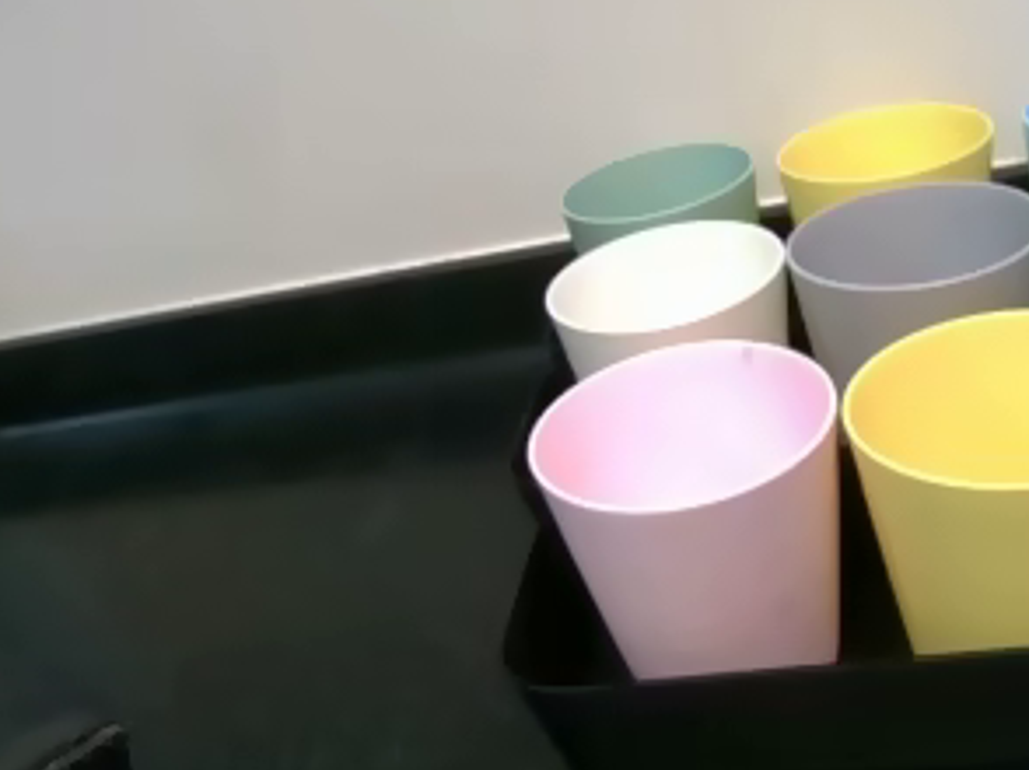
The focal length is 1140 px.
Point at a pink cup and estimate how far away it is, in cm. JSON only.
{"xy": [684, 442], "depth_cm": 30.6}
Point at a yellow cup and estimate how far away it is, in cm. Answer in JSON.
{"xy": [1016, 414], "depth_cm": 29.2}
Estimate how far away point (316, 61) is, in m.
0.48
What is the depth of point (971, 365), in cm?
28.7
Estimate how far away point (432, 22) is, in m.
0.47
